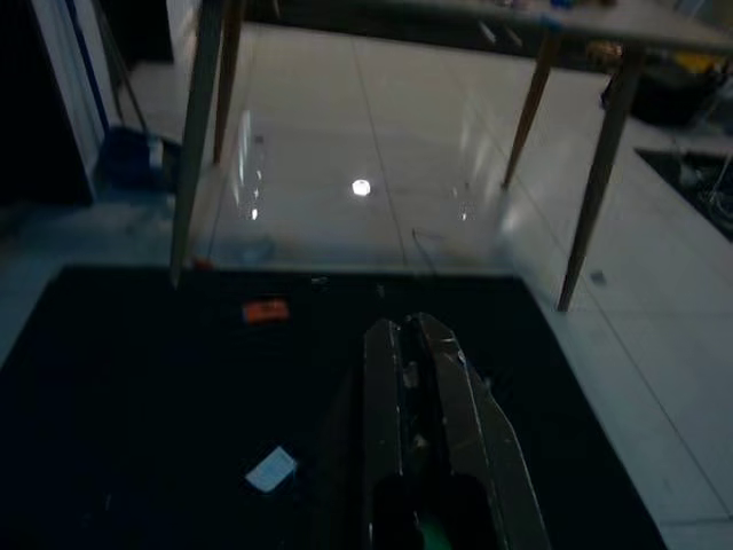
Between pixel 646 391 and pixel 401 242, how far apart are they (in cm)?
72.4

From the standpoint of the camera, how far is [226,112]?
4.572 feet

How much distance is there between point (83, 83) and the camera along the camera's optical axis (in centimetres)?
118.0

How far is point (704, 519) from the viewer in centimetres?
90.5

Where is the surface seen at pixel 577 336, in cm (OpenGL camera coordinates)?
(53.5, -16.1, -119.9)

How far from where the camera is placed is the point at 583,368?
44.32 inches

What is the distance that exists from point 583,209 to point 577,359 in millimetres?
366

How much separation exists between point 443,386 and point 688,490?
3.778ft

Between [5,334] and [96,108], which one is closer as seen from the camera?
[5,334]

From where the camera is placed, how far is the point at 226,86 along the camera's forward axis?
4.358 ft

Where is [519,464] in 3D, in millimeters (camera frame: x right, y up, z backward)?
(22, -28, -68)

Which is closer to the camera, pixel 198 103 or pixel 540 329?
pixel 198 103

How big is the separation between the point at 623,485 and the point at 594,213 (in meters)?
0.59

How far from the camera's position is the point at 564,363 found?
112.1 centimetres

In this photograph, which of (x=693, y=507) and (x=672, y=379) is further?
(x=672, y=379)

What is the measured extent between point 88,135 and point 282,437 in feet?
3.11

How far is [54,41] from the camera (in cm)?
105.2

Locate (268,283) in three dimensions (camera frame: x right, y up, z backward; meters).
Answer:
(-0.250, -0.024, -1.149)

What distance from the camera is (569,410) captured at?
1.02 metres

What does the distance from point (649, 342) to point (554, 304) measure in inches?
10.26

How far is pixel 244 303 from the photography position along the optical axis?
1091 millimetres
